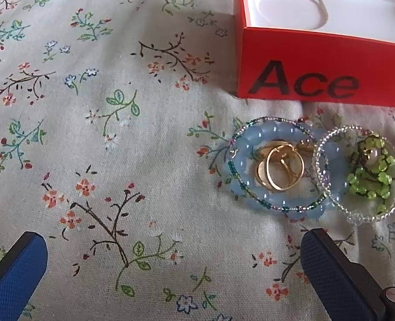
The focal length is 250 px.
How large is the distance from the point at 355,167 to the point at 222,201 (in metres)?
0.083

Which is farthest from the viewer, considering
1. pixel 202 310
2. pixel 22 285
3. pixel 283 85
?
pixel 283 85

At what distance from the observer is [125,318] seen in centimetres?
12.1

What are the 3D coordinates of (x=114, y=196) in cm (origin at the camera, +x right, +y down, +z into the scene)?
(-4.4, 2.0, 15.5)

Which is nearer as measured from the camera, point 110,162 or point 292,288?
point 292,288

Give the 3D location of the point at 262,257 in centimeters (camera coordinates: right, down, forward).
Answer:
(3.2, 4.8, 14.0)

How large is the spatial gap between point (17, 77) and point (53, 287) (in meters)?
0.152

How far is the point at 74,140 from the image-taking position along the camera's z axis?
0.167 m

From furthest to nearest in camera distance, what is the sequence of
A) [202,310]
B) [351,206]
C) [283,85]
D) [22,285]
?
[283,85], [351,206], [202,310], [22,285]

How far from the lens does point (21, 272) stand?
84mm

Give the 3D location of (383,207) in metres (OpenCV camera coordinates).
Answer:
(0.110, 0.029, 0.149)

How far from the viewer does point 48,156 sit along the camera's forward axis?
160 mm

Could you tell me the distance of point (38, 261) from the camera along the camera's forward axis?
0.097 m

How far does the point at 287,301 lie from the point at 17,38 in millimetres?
276

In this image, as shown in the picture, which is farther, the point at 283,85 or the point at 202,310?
the point at 283,85

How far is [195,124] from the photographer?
17.8 cm

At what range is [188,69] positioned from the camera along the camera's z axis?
19.4 cm

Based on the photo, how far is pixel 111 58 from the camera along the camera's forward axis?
0.193 m

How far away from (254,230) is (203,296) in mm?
42

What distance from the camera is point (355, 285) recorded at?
7.4 centimetres

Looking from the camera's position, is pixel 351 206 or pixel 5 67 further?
pixel 5 67

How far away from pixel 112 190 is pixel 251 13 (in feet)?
0.455

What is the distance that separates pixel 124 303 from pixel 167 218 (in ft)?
0.161
